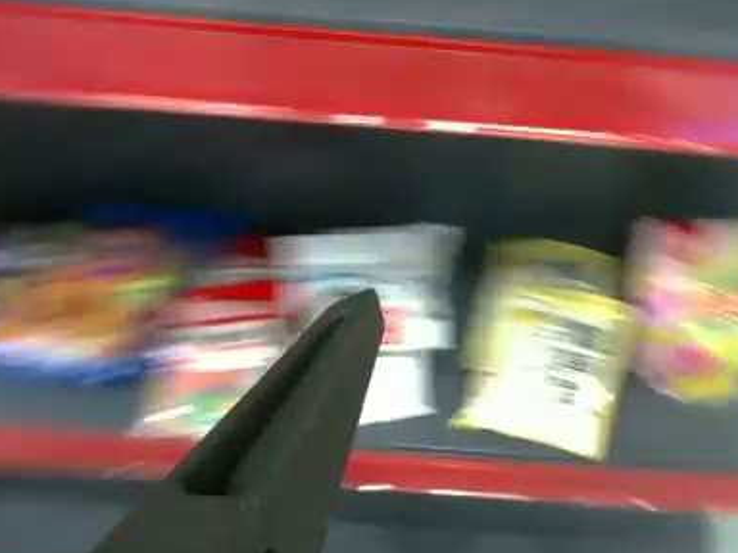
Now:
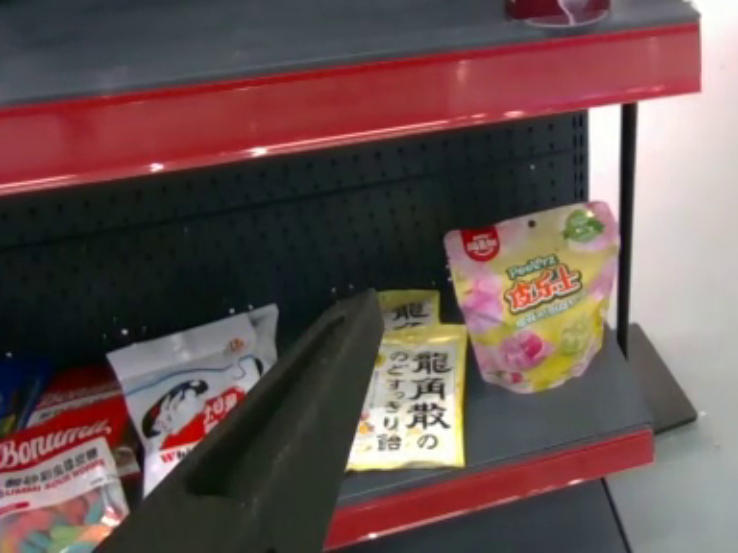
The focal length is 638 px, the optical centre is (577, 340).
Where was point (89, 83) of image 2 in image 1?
[384, 20]
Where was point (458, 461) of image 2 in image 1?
[587, 449]
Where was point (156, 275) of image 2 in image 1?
[352, 169]
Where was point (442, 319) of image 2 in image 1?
[615, 294]
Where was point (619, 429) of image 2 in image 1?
out of view
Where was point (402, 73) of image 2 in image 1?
[716, 89]
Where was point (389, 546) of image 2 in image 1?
hidden
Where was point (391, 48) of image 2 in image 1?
[712, 55]
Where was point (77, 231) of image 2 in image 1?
hidden
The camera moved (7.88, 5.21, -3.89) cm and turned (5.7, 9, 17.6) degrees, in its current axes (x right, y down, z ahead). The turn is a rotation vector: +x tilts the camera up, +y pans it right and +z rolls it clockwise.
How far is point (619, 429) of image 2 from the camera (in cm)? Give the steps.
Same point in image 1: out of view, so can't triangulate
Depth ≈ 69.5 cm
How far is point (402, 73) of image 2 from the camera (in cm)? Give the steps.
Same point in image 1: (716, 89)
Lens distortion: small
With the camera's turn undone = (716, 89) rotated by (-5.7, -9, -17.6) degrees = (544, 148)
Shift in x = 544 − 402 = 142 px
Pixels from centre = 544 − 577 = -33 px
Depth = (focal length × move right − pixels from centre × move ahead) / shift = (638 × 7.88 − (-33) × (-3.89)) / 142 = (5027.44 − 128.37) / 142 = 4899.07 / 142 = 34.5 cm
